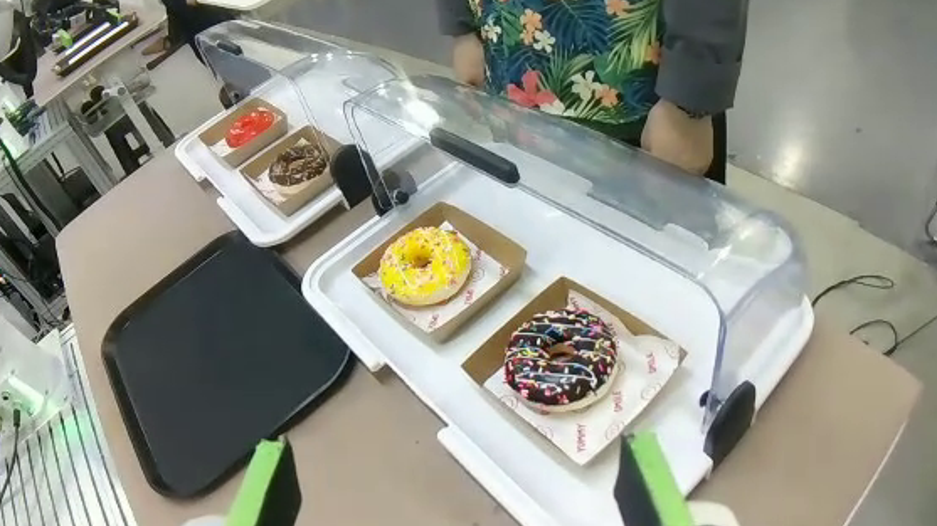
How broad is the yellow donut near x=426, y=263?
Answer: Approx. 9.5 centimetres
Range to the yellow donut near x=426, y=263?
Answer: Approx. 61.7 centimetres
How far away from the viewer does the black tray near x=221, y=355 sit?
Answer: Approx. 65.3 centimetres
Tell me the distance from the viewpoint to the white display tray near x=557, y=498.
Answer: Approx. 42.9 centimetres
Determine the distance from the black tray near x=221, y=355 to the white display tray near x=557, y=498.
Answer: Approx. 40.9 centimetres
